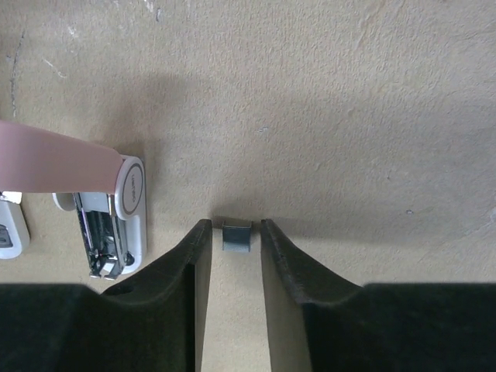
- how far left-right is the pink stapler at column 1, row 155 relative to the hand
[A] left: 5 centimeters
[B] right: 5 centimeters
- A
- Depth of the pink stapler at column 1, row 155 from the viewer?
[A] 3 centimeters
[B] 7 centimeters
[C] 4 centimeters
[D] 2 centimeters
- B
